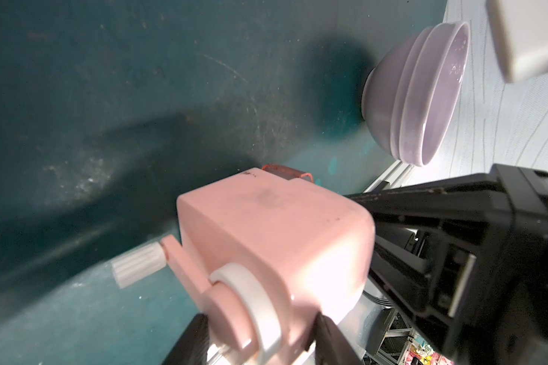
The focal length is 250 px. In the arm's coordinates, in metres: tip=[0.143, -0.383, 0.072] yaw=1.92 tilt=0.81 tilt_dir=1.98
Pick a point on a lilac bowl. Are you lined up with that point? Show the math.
Lilac bowl: at (414, 93)
Going straight down, the gripper lands at: (261, 331)
Offset right in the picture: about 0.189 m
Offset up in the picture: about 0.069 m
Picture right, in the arm's axes = (cos(yaw), sin(yaw)) = (cos(1.92), sin(1.92)) = (-0.342, 0.940)
Picture up, in the arm's axes = (-sin(yaw), cos(yaw)) = (-0.940, -0.342)
Move = offset right * picture right + offset up * picture up = 0.189 * (-0.342, 0.940) + 0.069 * (-0.940, -0.342) = (-0.129, 0.154) m
Target = tip + move = (0.143, -0.383) + (-0.129, 0.154) = (0.014, -0.229) m
Length of the move = sqrt((-0.129)^2 + 0.154^2) = 0.201 m
Lined up (within 0.02 m)? 0.201 >= 0.02, so no
